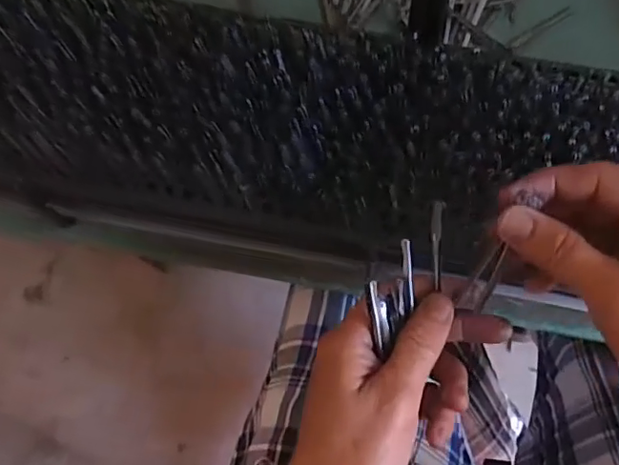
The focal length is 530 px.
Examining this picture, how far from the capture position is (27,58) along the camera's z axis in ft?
1.163

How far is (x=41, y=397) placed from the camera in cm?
121.1

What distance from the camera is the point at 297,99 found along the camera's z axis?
1.041ft

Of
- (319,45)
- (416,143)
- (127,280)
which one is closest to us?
(416,143)

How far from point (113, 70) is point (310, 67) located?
0.118 meters

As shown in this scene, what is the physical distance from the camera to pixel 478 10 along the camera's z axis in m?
0.417

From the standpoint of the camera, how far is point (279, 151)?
0.307m

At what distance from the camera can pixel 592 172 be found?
21.3cm

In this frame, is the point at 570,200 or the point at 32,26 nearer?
the point at 570,200

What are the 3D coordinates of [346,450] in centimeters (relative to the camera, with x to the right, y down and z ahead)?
(1.7, 9.2, 21.9)

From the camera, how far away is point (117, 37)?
0.348 m

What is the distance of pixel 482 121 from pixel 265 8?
240 mm

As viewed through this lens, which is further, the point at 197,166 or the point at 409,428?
the point at 197,166

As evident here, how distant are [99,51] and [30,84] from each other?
46 mm

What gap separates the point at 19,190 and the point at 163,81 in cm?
12.5

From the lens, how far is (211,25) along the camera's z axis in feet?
1.121

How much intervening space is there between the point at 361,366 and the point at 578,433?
26.0 cm

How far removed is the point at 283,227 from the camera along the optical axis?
0.311 meters

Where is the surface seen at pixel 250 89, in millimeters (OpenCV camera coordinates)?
(-32, -83, 323)

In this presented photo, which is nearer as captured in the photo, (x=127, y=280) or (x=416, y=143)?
(x=416, y=143)

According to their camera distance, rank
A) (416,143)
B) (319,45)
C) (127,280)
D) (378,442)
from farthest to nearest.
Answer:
(127,280)
(319,45)
(416,143)
(378,442)

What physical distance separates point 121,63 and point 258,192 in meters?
0.119

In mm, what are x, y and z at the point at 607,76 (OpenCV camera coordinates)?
(179, -93, 307)
